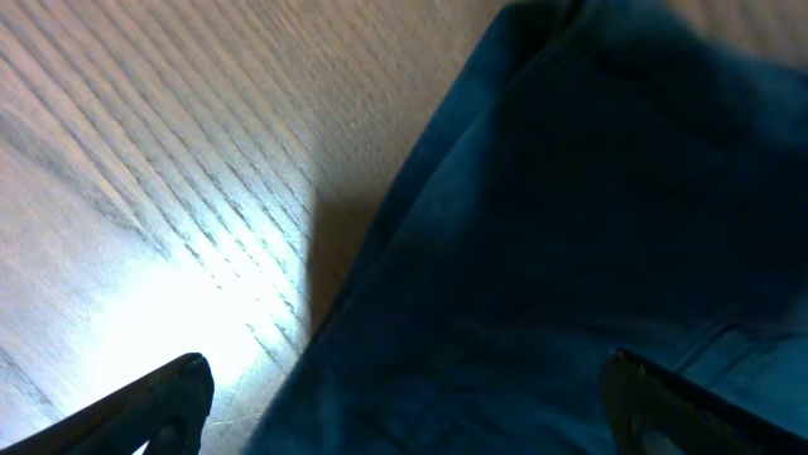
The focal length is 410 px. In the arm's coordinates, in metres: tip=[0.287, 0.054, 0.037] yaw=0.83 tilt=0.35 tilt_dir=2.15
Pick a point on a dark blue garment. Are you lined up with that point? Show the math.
Dark blue garment: pixel (587, 229)
Spot straight below the gripper: (390, 306)
Error right in the picture ≈ 0.072 m
Error up in the picture ≈ 0.028 m
Picture right, in the arm's axes = (cos(yaw), sin(yaw)) = (cos(0.83), sin(0.83)) = (0.675, 0.738)
Picture up, in the arm's axes = (-sin(yaw), cos(yaw)) = (-0.738, 0.675)
Move = error right × picture right + error up × picture up = 0.072 × (0.675, 0.738) + 0.028 × (-0.738, 0.675) = (0.028, 0.072) m
Goal = tip + move = (0.287, 0.054) + (0.028, 0.072) = (0.315, 0.126) m
Length of the move = √(0.028² + 0.072²) = 0.077 m
Lined up (within 0.02 m)? 0.077 ≥ 0.02, so no
